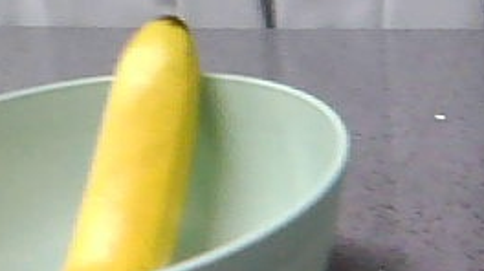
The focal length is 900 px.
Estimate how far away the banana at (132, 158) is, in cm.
36.2
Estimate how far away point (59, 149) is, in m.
0.414
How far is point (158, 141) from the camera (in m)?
0.372
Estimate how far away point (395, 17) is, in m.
0.783
